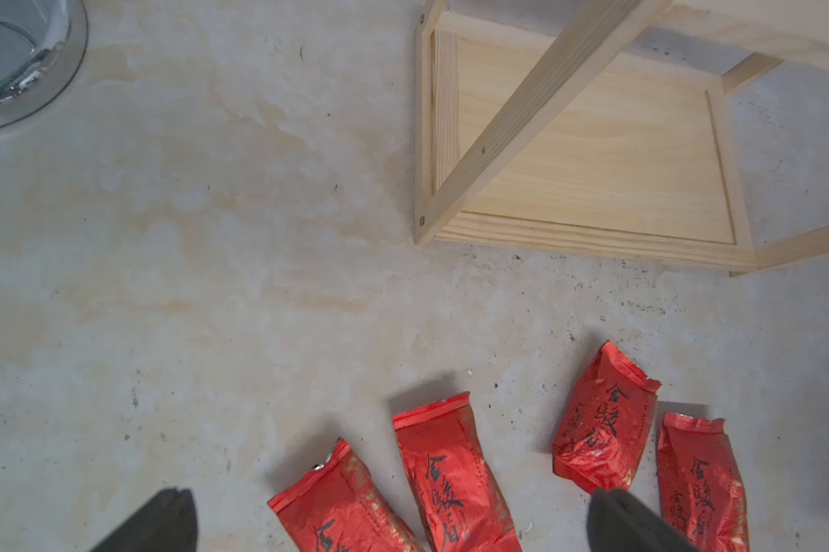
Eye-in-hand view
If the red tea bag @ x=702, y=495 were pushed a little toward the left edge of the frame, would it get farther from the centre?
No
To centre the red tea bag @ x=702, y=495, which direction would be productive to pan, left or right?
Right
